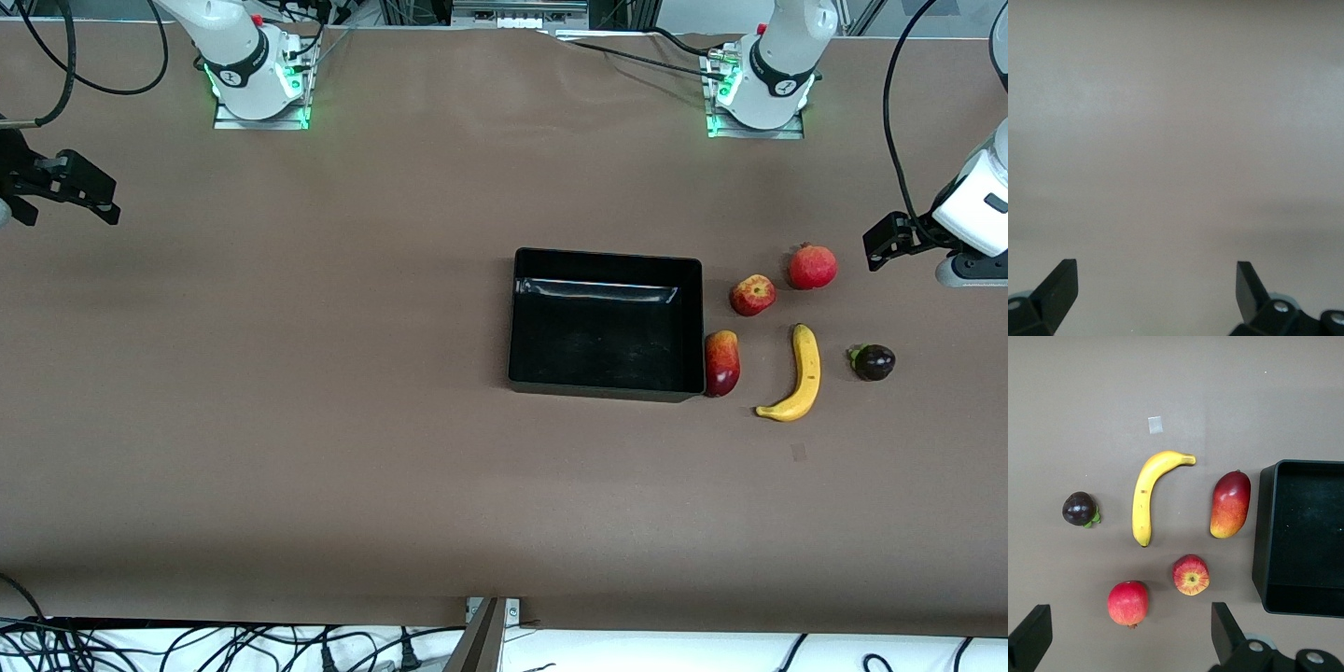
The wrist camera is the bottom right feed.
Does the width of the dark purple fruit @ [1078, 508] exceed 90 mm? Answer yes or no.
No
